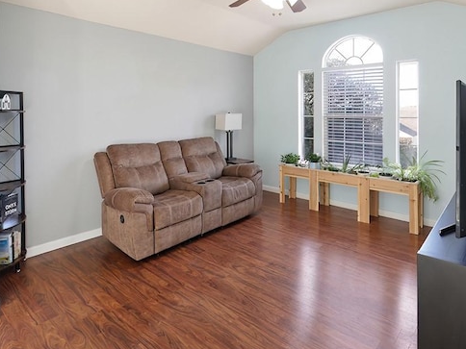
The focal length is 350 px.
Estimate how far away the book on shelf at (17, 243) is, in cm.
317.6
